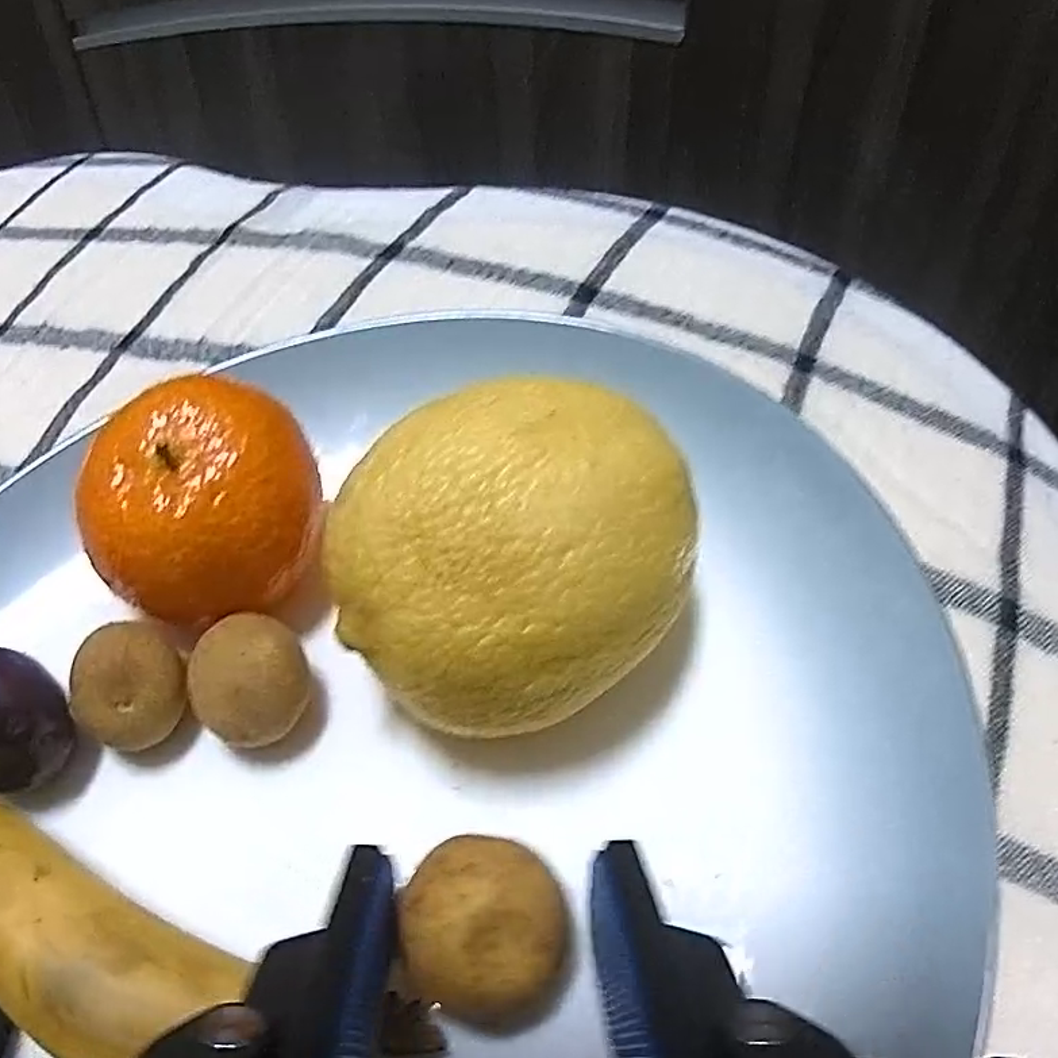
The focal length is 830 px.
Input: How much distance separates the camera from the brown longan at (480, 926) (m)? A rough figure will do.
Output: about 0.11 m
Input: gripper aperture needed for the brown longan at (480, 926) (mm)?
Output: about 25 mm
